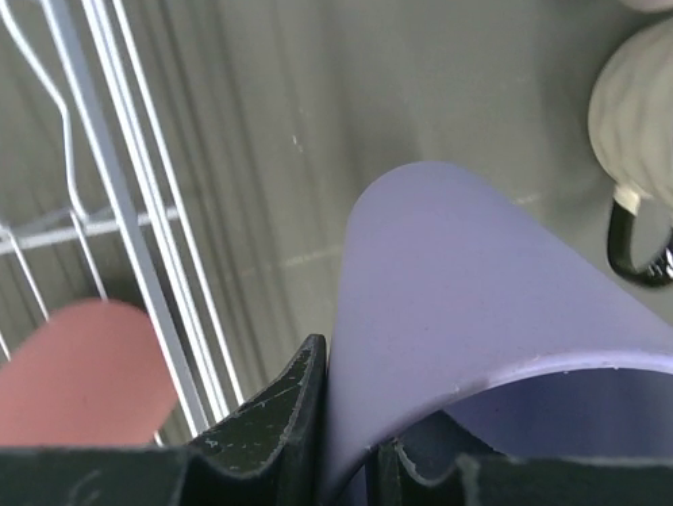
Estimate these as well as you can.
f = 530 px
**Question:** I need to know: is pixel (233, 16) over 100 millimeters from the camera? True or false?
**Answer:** True

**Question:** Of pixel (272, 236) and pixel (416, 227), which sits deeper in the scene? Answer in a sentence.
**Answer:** Of pixel (272, 236) and pixel (416, 227), the one farther from the camera is pixel (272, 236).

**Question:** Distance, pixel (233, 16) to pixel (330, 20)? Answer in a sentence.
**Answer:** The Euclidean distance from pixel (233, 16) to pixel (330, 20) measures 45 millimeters.

